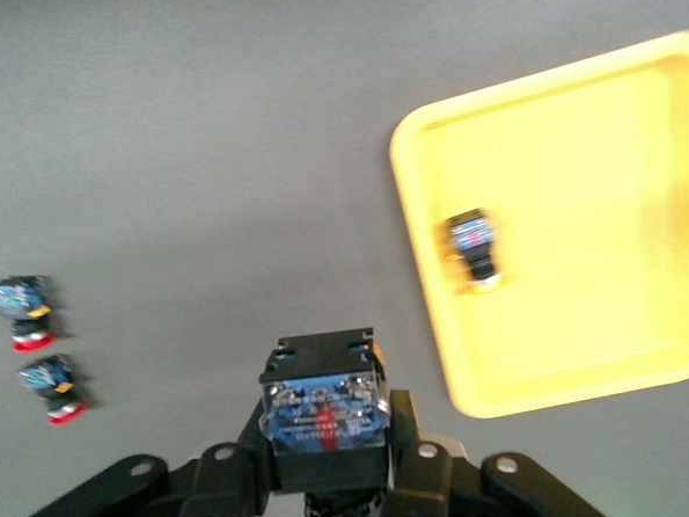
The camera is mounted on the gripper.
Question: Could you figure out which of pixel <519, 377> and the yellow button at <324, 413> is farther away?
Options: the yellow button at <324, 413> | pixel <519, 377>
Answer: pixel <519, 377>

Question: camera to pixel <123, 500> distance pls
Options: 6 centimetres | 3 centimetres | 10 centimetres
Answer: 10 centimetres

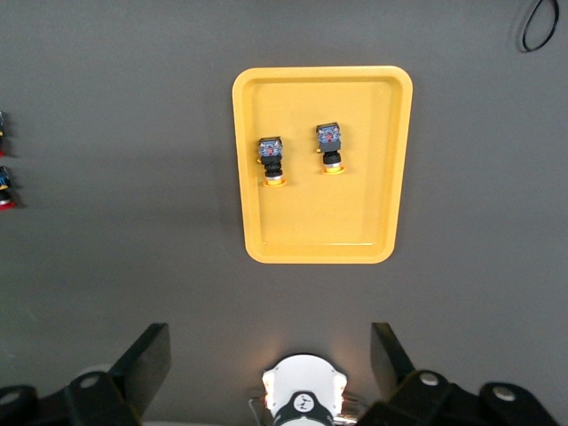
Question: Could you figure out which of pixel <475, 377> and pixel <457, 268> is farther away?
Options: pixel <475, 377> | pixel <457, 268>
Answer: pixel <475, 377>

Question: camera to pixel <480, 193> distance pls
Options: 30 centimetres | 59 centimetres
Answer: 59 centimetres

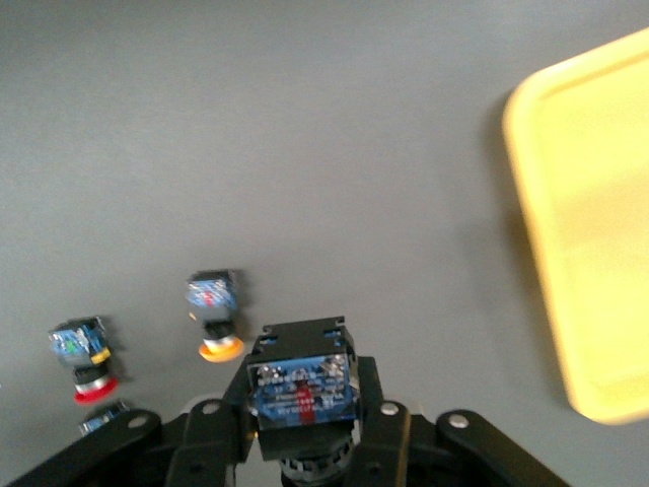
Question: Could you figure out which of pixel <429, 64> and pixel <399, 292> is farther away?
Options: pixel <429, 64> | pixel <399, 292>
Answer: pixel <399, 292>

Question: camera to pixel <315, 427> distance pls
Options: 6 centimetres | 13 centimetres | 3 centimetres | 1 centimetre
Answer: 13 centimetres

